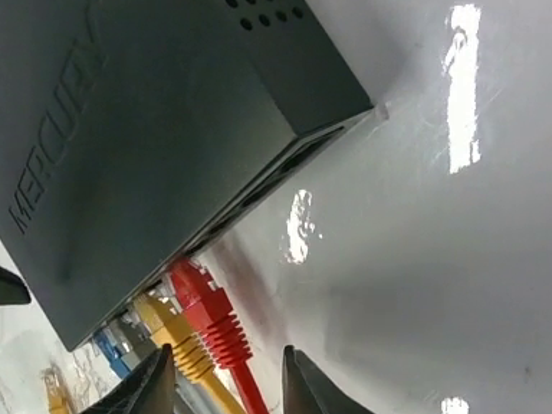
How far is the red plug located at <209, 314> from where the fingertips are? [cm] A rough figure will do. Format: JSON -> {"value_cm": 2}
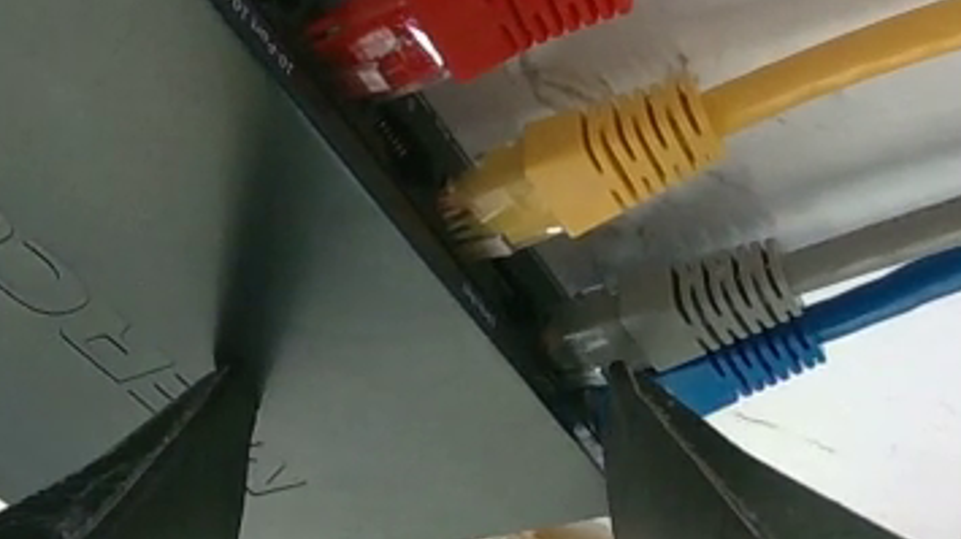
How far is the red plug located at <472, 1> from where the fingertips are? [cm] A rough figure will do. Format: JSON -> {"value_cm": 6}
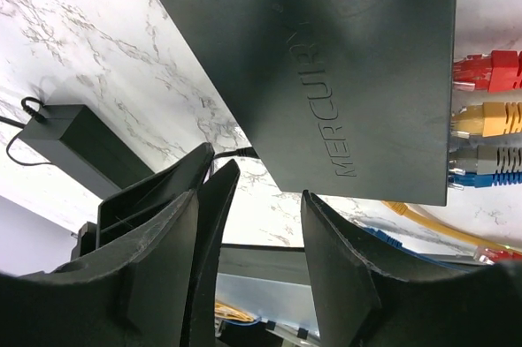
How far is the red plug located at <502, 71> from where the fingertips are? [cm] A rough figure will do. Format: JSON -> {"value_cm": 11}
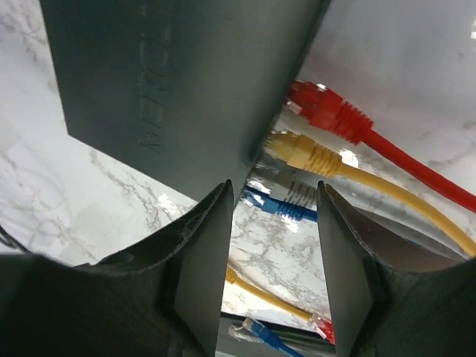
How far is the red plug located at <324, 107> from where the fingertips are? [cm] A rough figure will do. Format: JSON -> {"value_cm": 4}
